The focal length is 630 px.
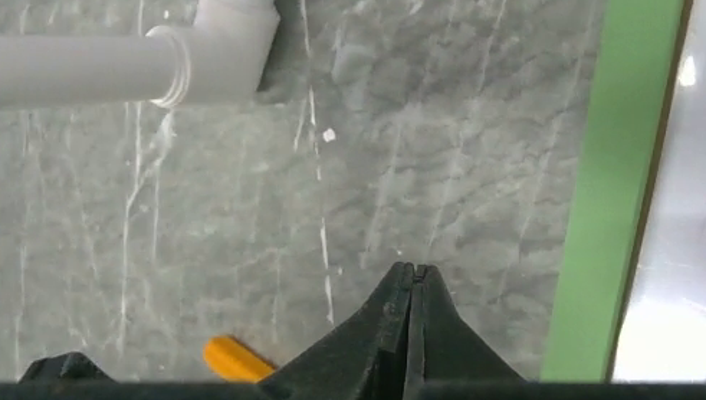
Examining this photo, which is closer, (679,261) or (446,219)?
(679,261)

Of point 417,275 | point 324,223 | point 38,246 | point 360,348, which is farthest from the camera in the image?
point 38,246

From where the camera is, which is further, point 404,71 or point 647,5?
point 404,71

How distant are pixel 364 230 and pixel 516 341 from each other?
81 millimetres

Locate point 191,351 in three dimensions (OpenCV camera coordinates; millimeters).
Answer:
(-92, 88, 377)

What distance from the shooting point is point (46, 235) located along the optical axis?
47.6 cm

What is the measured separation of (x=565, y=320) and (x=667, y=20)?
0.329ft

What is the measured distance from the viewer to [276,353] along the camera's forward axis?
0.326 meters

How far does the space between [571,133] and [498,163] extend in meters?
0.031

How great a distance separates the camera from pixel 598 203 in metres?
0.188

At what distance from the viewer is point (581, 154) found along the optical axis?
0.203 metres

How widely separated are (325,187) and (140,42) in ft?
0.310

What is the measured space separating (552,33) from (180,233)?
242 mm

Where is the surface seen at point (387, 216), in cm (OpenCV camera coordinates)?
(1.5, 0.7, 26.3)

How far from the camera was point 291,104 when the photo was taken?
291mm

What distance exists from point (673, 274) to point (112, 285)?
353 millimetres

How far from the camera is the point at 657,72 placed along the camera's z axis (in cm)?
17.1

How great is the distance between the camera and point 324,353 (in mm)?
92

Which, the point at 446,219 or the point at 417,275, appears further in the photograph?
the point at 446,219

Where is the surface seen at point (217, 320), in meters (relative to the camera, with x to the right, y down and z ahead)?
(-0.072, 0.066, 0.355)

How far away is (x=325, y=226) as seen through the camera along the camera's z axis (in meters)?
0.289

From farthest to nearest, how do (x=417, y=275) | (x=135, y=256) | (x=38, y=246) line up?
(x=38, y=246) > (x=135, y=256) > (x=417, y=275)

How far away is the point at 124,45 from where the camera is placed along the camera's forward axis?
0.802 ft
